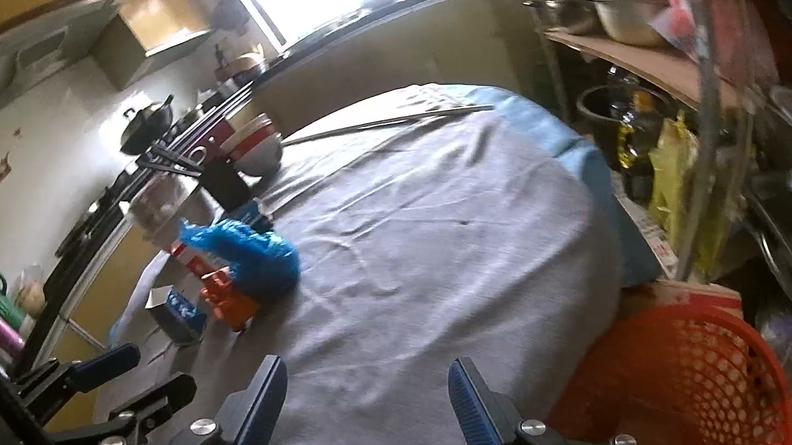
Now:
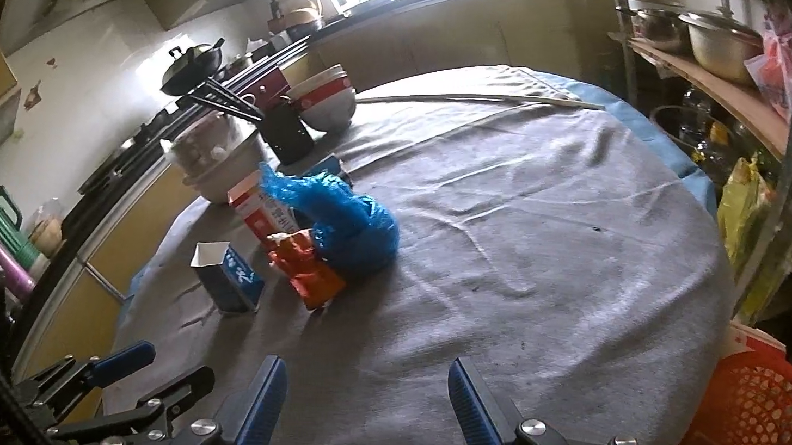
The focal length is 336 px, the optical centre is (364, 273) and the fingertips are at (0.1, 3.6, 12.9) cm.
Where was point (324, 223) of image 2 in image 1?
[232, 260]
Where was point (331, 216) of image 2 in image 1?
[234, 254]
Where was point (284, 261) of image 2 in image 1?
[214, 295]
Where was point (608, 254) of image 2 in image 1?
[470, 243]
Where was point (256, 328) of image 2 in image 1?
[201, 353]
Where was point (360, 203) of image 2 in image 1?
[257, 239]
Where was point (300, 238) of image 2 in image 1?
[221, 274]
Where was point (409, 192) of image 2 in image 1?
[314, 222]
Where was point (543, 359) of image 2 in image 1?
[402, 343]
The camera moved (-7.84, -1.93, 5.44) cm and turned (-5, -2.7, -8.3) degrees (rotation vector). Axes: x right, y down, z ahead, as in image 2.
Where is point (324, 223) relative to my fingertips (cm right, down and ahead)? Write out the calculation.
Same point in image 1: (232, 260)
Lens distortion: too large to triangulate
Depth ≈ 25.6 cm
Right of the camera = (x - centre x) · depth / focal length = (324 - 364) · 25.6 / 336 = -3.0 cm
Down from the camera = (y - centre y) · depth / focal length = (223 - 273) · 25.6 / 336 = -3.8 cm
From the fingertips = (right, down, depth) - fingertips = (-3.0, -3.8, 25.6) - (0.1, 3.6, 12.9) = (-3.1, -7.4, 12.7) cm
Between the fingers? no
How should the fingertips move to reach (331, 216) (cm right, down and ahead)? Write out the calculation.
Same point in image 1: (234, 254)
Lens distortion: too large to triangulate
Depth ≈ 24.8 cm
Right of the camera = (x - centre x) · depth / focal length = (331 - 364) · 24.8 / 336 = -2.4 cm
Down from the camera = (y - centre y) · depth / focal length = (216 - 273) · 24.8 / 336 = -4.2 cm
From the fingertips = (right, down, depth) - fingertips = (-2.4, -4.2, 24.8) - (0.1, 3.6, 12.9) = (-2.5, -7.8, 11.9) cm
Between the fingers? no
